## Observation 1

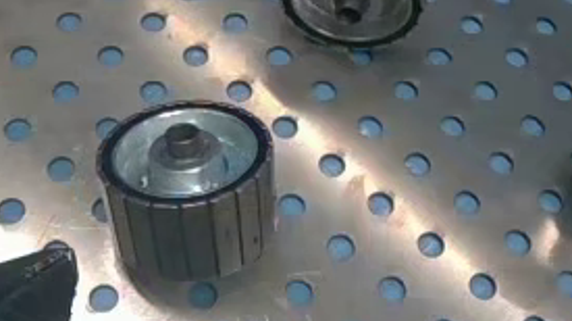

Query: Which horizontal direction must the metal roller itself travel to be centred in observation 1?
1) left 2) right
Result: 2
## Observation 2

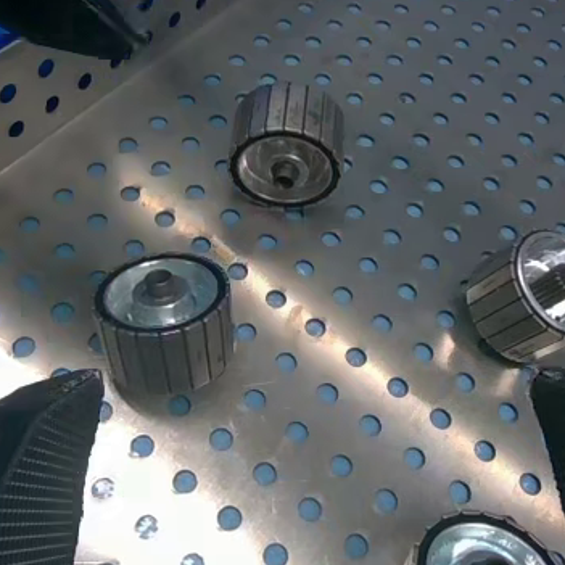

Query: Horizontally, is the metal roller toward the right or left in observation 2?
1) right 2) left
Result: 2
